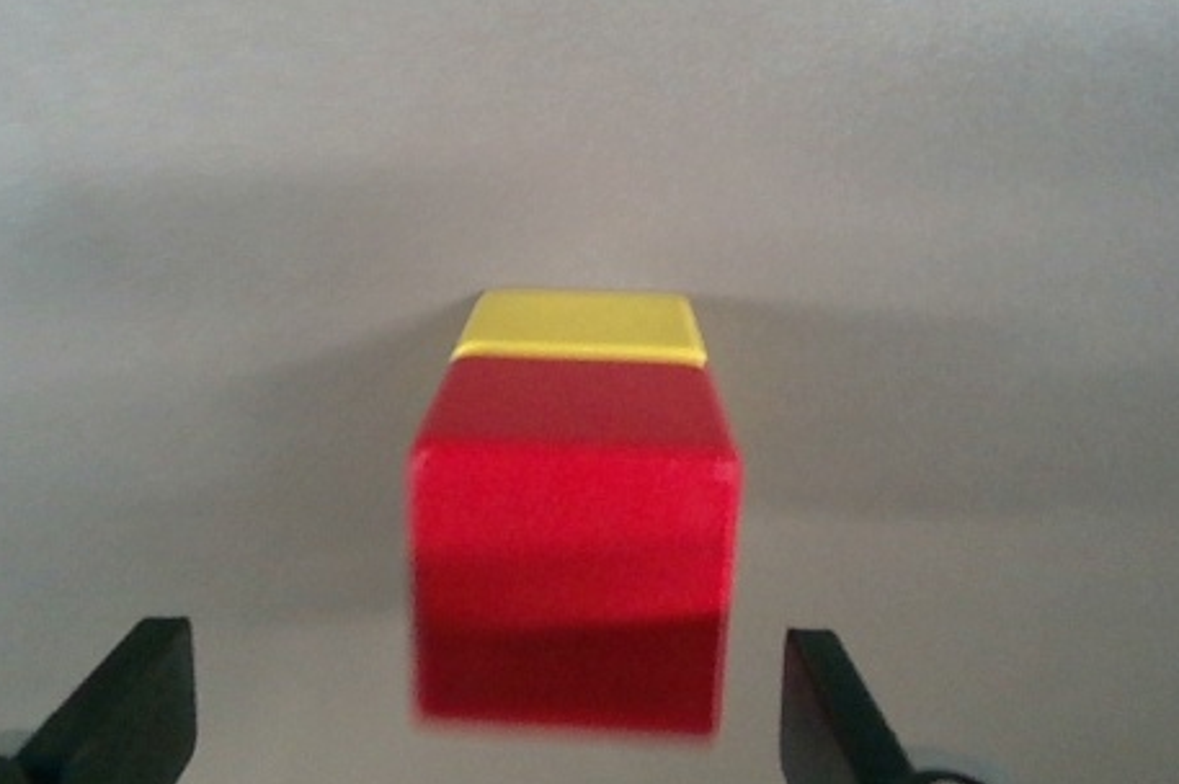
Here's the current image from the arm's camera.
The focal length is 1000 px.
From the image, the width of the red block near (571, 545) is estimated at 5.0 cm.
The camera is separated from the red block near (571, 545) by 15.6 cm.
By my estimate, the yellow block near (576, 328) is 21.4 cm from the camera.
